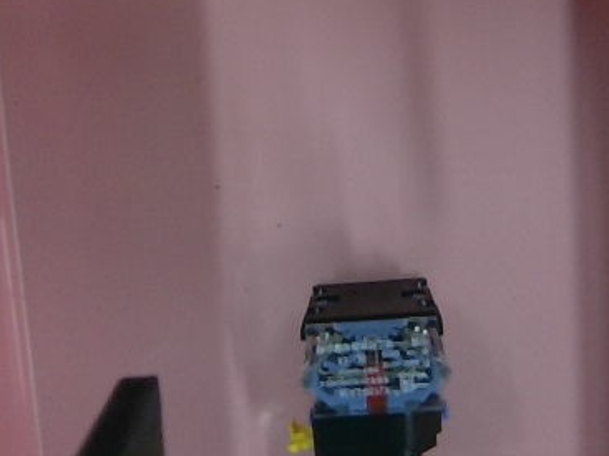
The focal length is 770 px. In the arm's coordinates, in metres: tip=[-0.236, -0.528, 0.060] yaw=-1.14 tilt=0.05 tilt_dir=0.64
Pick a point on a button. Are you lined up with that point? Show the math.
Button: at (372, 378)
Spot straight below the gripper: (384, 345)
Gap right in the picture ≈ -0.003 m
Gap up in the picture ≈ -0.009 m
Picture right, in the arm's axes = (cos(yaw), sin(yaw)) = (cos(-1.14), sin(-1.14)) = (0.418, -0.909)
Picture up, in the arm's axes = (-sin(yaw), cos(yaw)) = (0.909, 0.418)
Move = gap right × picture right + gap up × picture up = -0.003 × (0.418, -0.909) + (-0.009) × (0.909, 0.418) = (-0.009, -0.001) m
New position = tip + move = (-0.236, -0.528) + (-0.009, -0.001) = (-0.245, -0.529) m
Length of the move = √((-0.009)² + (-0.001)²) = 0.009 m
Lined up (within 0.02 m)? 0.009 < 0.02, so yes
